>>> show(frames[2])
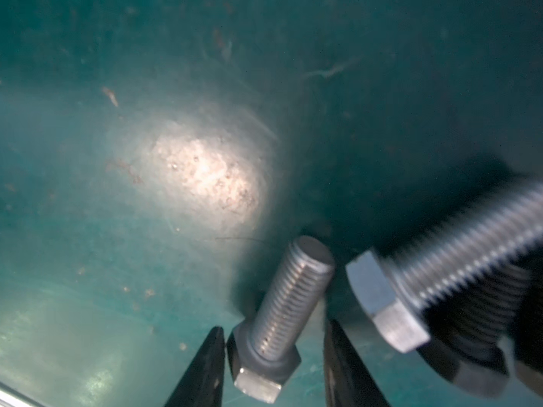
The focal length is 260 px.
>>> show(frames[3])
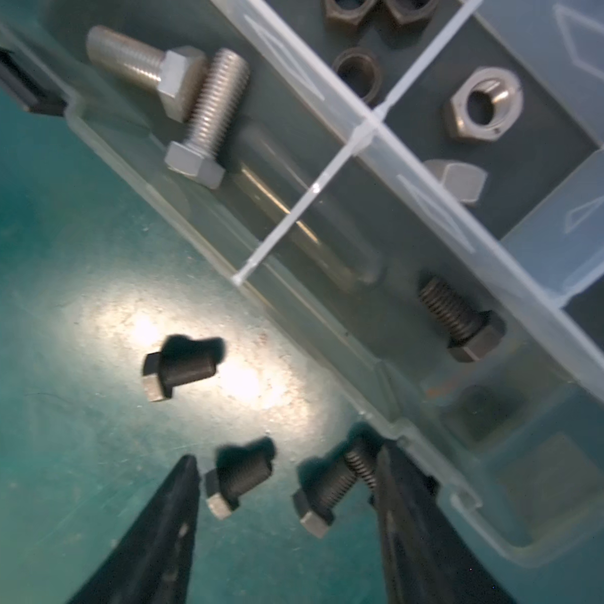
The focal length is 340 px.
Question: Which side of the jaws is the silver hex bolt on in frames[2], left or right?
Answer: Right.

